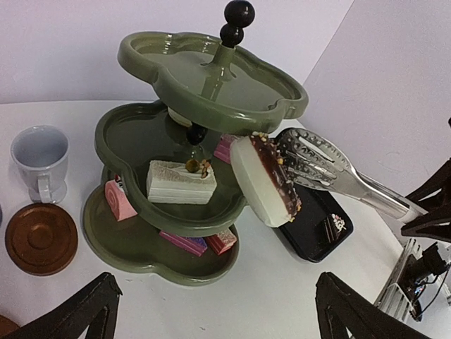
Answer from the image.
Input: If this photo were flipped vertically, which side would the pink roll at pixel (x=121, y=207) be on, left or right?
Output: left
Input: Would packing the pink roll away shrink the tally of items right of the gripper in the camera's view?
Output: no
